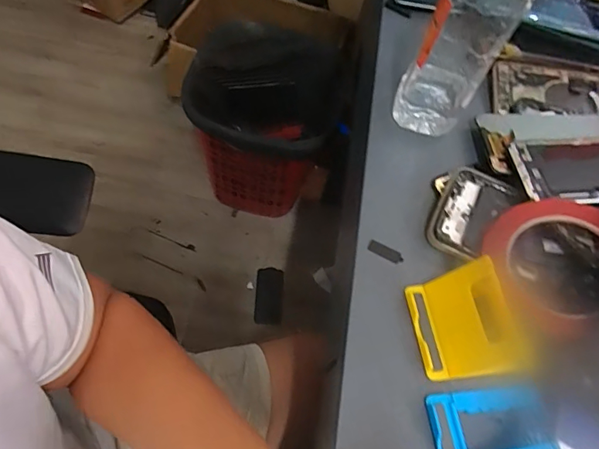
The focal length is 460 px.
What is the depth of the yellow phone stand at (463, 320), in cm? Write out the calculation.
Endpoints: (481, 256), (528, 373)
Physical size ≈ 8.9 cm
Size in pixels = sqrt((528 - 481)^2 + (373 - 256)^2) = 126 px
Depth = focal length * physical size / size in pixels = 460 * 8.9 / 126 = 32.5 cm
